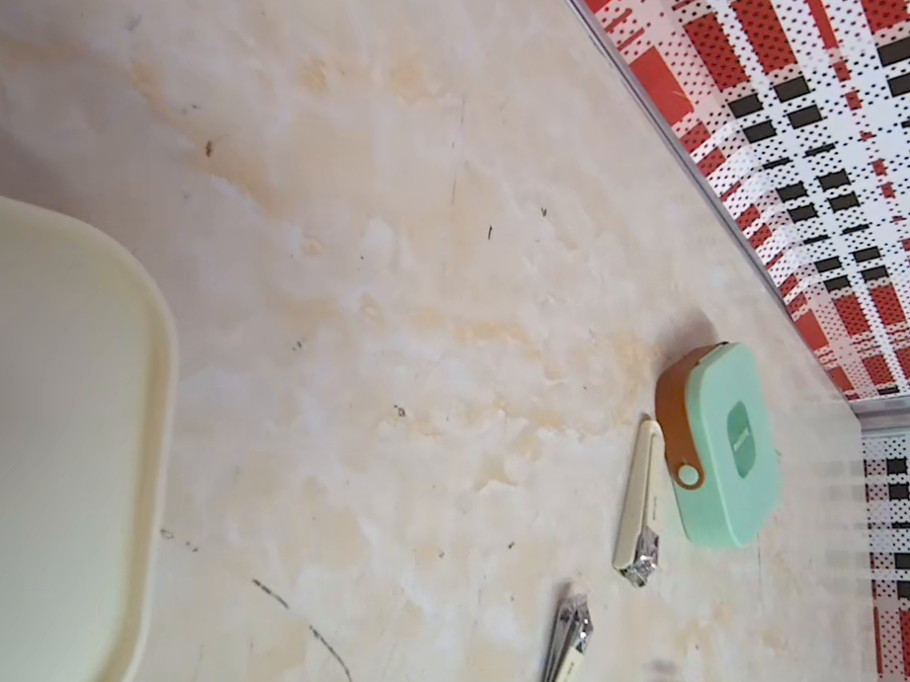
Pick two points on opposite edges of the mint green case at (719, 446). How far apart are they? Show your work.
Real size ~ 10.5 cm
Edge pixels: (701, 359), (740, 546)
Size in pixels = sqrt((740 - 701)**2 + (546 - 359)**2) = 191 px
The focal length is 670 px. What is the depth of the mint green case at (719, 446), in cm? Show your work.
Distance from the camera = focal length * real size / size in pixels = 670 * 10.5 / 191 = 36.8 cm
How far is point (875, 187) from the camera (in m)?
0.558
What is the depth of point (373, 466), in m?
0.223
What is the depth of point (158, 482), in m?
0.146
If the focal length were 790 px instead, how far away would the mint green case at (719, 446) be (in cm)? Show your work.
Distance from the camera = focal length * real size / size in pixels = 790 * 10.5 / 191 = 43.4 cm
